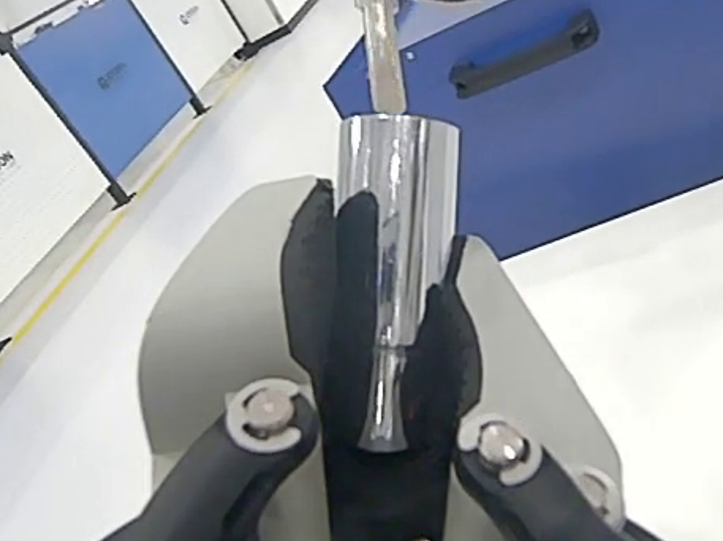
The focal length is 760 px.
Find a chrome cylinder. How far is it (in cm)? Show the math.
Position in the image: (391, 155)
Endpoints: (386, 451), (399, 114)
Apparent size = √((399 - 386)² + (451 - 114)²) = 337 px
True size ≈ 5.4 cm
Distance = focal length × true size / apparent size = 760 × 5.4 / 337 = 12.2 cm
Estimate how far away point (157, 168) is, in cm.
494.1
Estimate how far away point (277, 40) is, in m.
6.550
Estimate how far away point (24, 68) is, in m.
4.286
